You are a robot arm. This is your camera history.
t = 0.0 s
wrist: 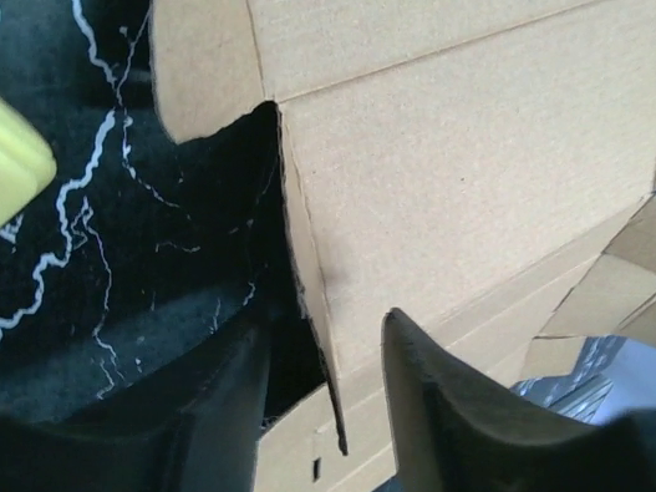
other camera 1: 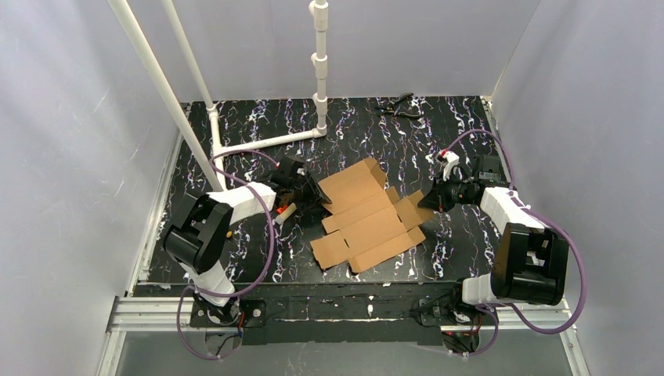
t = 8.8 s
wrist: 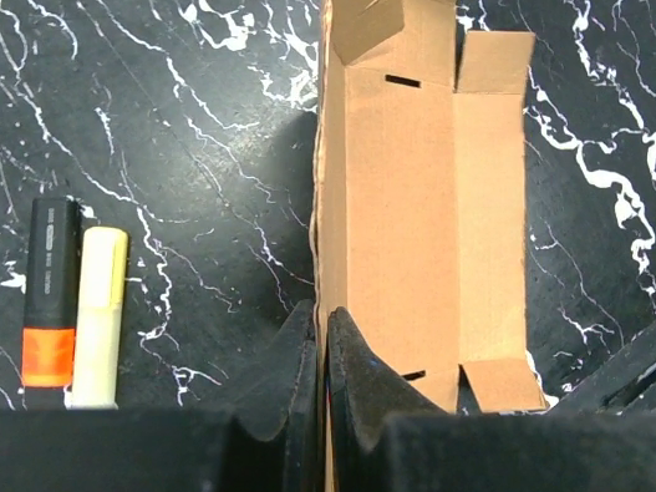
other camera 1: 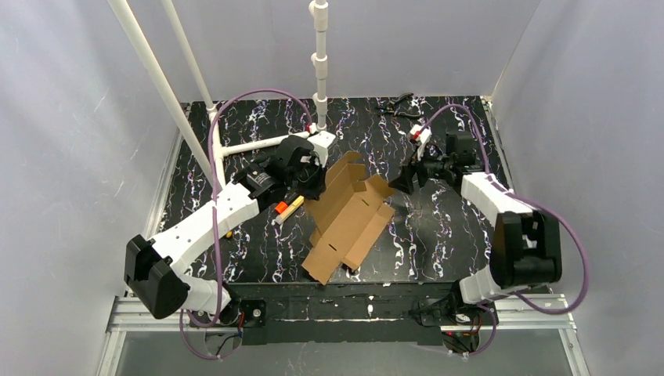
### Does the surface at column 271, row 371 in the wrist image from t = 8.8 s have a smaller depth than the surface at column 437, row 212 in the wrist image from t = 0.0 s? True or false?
true

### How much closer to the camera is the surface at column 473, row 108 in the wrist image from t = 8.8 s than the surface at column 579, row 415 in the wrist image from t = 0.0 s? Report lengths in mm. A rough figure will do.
347 mm

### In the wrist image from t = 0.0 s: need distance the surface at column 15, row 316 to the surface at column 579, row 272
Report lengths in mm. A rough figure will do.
about 264 mm

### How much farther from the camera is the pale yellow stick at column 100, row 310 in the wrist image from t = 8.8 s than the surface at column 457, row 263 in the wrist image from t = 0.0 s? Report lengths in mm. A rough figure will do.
117 mm

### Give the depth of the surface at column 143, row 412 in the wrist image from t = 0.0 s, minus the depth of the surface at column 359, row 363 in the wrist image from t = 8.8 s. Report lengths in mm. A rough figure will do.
-24 mm

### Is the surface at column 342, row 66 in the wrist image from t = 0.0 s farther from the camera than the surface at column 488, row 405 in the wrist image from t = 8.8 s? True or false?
false

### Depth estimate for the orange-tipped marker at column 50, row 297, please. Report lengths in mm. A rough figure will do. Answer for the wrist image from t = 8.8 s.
about 298 mm

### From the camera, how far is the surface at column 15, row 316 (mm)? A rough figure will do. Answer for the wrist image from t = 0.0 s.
about 122 mm

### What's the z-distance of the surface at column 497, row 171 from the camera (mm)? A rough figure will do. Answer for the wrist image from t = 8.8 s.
about 346 mm

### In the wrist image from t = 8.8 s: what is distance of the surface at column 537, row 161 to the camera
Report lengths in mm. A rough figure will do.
about 354 mm

